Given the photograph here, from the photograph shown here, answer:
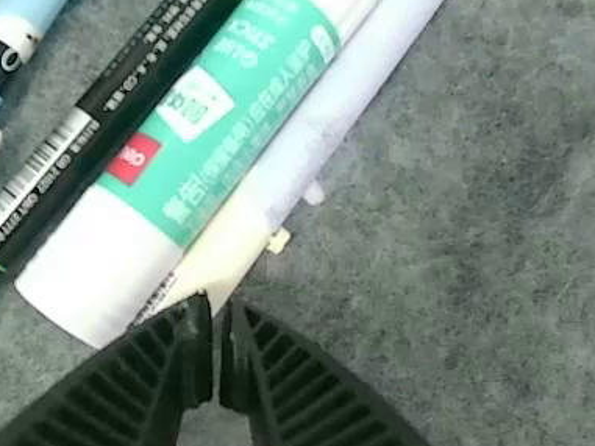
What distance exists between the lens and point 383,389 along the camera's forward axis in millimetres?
144

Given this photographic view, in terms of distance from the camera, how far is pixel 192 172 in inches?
4.88

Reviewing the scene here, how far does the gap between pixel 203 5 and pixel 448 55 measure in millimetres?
54

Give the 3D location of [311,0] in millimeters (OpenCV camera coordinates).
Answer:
(3, -40, 127)

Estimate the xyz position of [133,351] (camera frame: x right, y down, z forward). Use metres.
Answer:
(-0.027, 0.021, 0.115)

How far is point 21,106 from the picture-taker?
13.1 centimetres

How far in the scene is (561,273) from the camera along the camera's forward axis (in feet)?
0.501

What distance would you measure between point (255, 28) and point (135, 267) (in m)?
0.048

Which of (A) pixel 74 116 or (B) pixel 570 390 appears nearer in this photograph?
(A) pixel 74 116

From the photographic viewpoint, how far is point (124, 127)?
129 mm

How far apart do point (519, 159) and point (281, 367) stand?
74mm

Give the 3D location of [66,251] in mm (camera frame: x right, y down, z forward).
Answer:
(-40, 5, 122)

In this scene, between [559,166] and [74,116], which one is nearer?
[74,116]

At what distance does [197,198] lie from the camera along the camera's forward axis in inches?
4.95

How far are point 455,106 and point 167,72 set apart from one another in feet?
0.200

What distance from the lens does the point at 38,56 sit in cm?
13.2

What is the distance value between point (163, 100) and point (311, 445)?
0.068 metres

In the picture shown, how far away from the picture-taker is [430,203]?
0.147 m

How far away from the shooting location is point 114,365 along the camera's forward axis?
0.355ft

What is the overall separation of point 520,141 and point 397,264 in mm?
38
